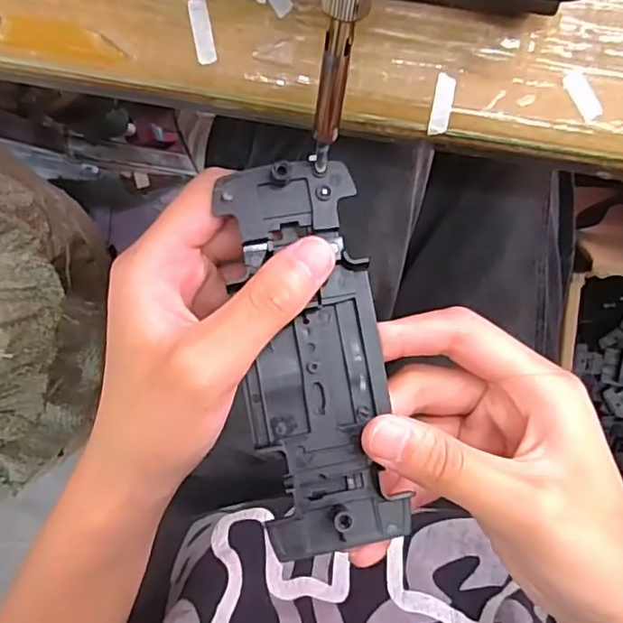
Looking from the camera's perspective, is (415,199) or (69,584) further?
(415,199)

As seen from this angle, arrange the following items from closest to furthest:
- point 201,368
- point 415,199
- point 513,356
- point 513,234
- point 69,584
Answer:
point 201,368, point 513,356, point 69,584, point 415,199, point 513,234

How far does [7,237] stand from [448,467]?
1.116ft

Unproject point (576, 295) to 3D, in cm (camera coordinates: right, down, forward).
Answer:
(26.5, -1.6, 60.2)

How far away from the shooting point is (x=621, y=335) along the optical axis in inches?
32.52

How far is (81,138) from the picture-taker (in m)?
0.809

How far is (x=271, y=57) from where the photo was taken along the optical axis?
0.642 ft

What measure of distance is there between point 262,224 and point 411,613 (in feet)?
0.741

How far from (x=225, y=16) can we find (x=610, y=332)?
2.576 ft

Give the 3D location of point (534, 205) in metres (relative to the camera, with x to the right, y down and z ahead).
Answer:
(0.163, -0.078, 0.440)

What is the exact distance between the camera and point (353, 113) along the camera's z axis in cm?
20.2

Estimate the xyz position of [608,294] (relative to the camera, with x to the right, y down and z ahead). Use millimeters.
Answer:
(423, -24, 857)

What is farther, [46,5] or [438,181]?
[438,181]

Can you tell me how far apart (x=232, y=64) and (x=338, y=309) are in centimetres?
8.8

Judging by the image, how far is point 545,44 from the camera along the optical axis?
19.5cm

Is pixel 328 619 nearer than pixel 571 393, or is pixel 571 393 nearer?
pixel 571 393

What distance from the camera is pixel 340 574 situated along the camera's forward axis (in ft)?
1.027

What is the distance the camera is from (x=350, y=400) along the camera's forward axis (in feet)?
0.662

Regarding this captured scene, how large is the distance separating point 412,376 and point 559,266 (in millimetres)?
306

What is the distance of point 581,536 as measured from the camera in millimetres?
177

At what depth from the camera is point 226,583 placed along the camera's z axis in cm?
27.6

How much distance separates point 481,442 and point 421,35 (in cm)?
13.9

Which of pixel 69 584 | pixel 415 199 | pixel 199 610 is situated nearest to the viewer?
pixel 69 584
